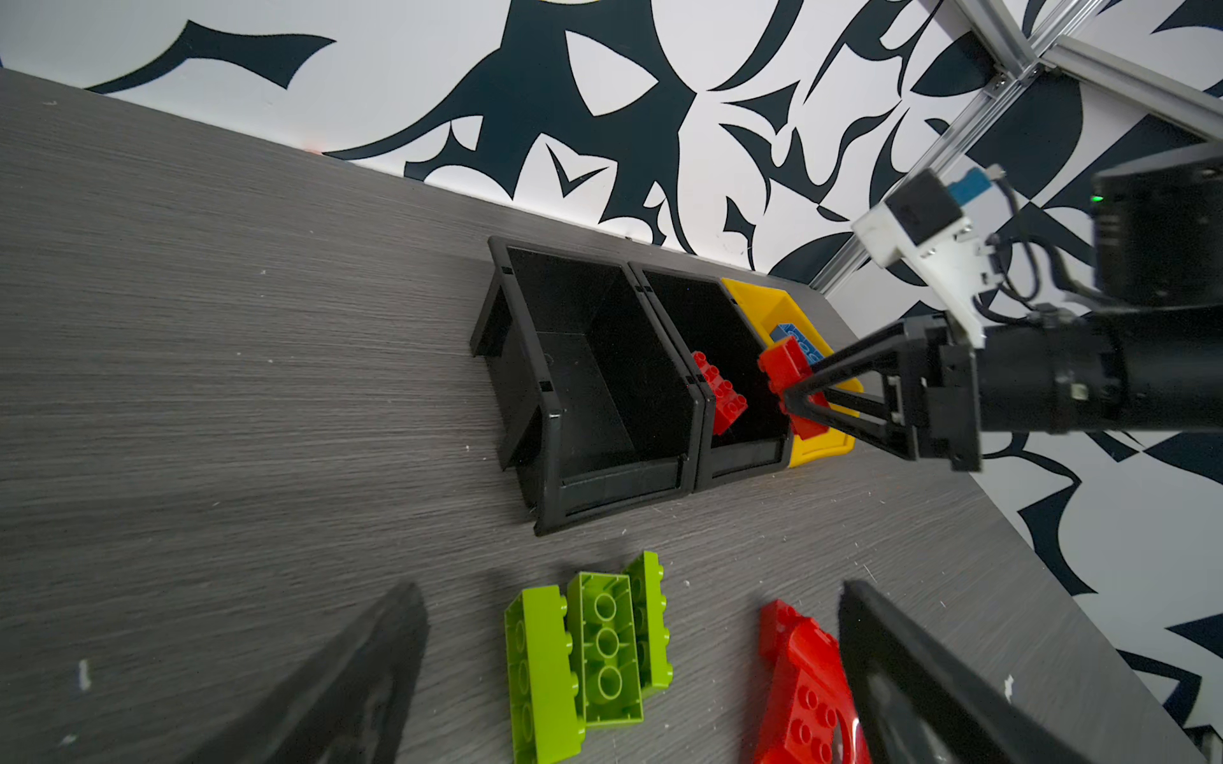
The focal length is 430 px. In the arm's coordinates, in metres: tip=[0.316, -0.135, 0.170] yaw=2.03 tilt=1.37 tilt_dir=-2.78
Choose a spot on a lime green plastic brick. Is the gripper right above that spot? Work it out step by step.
Lime green plastic brick: at (545, 720)
Going straight down, the gripper lands at: (459, 754)
Offset right in the image ~ 0.026 m
Offset up in the image ~ 0.007 m
Image right, in the arm's axes = (cos(yaw), sin(yaw)) = (cos(2.03), sin(2.03)) = (-0.443, 0.896)
Image up, in the arm's axes = (-sin(yaw), cos(yaw)) = (-0.896, -0.443)
Move = offset right * image right + offset up * image up = 0.026 * (-0.443, 0.896) + 0.007 * (-0.896, -0.443) = (-0.018, 0.020) m
Target = tip + move = (0.316, -0.135) + (-0.018, 0.020) = (0.298, -0.115) m
Length of the move = sqrt((-0.018)**2 + 0.020**2) = 0.027 m
Lined up (within 0.02 m)? 0.027 >= 0.02, so no
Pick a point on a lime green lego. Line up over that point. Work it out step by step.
Lime green lego: at (600, 659)
Going straight down, the gripper lands at: (459, 754)
Offset right in the image ~ 0.054 m
Offset up in the image ~ 0.035 m
Image right, in the arm's axes = (cos(yaw), sin(yaw)) = (cos(2.03), sin(2.03)) = (-0.443, 0.896)
Image up, in the arm's axes = (-sin(yaw), cos(yaw)) = (-0.896, -0.443)
Move = offset right * image right + offset up * image up = 0.054 * (-0.443, 0.896) + 0.035 * (-0.896, -0.443) = (-0.055, 0.033) m
Target = tip + move = (0.316, -0.135) + (-0.055, 0.033) = (0.261, -0.102) m
Length of the move = sqrt((-0.055)**2 + 0.033**2) = 0.064 m
Lined up already (within 0.02 m)? 0.064 >= 0.02, so no
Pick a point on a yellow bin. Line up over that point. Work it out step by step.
Yellow bin: at (766, 304)
Going straight down, the gripper lands at: (459, 754)
Offset right in the image ~ 0.221 m
Offset up in the image ~ 0.382 m
Image right, in the arm's axes = (cos(yaw), sin(yaw)) = (cos(2.03), sin(2.03)) = (-0.443, 0.896)
Image up, in the arm's axes = (-sin(yaw), cos(yaw)) = (-0.896, -0.443)
Move = offset right * image right + offset up * image up = 0.221 * (-0.443, 0.896) + 0.382 * (-0.896, -0.443) = (-0.440, 0.029) m
Target = tip + move = (0.316, -0.135) + (-0.440, 0.029) = (-0.124, -0.106) m
Length of the move = sqrt((-0.440)**2 + 0.029**2) = 0.441 m
Lined up already (within 0.02 m)? 0.441 >= 0.02, so no
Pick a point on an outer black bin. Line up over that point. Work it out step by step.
Outer black bin: at (600, 402)
Going straight down, the gripper lands at: (459, 754)
Offset right in the image ~ 0.053 m
Offset up in the image ~ 0.217 m
Image right, in the arm's axes = (cos(yaw), sin(yaw)) = (cos(2.03), sin(2.03)) = (-0.443, 0.896)
Image up, in the arm's axes = (-sin(yaw), cos(yaw)) = (-0.896, -0.443)
Move = offset right * image right + offset up * image up = 0.053 * (-0.443, 0.896) + 0.217 * (-0.896, -0.443) = (-0.218, -0.049) m
Target = tip + move = (0.316, -0.135) + (-0.218, -0.049) = (0.098, -0.184) m
Length of the move = sqrt((-0.218)**2 + (-0.049)**2) = 0.223 m
Lined up already (within 0.02 m)? 0.223 >= 0.02, so no
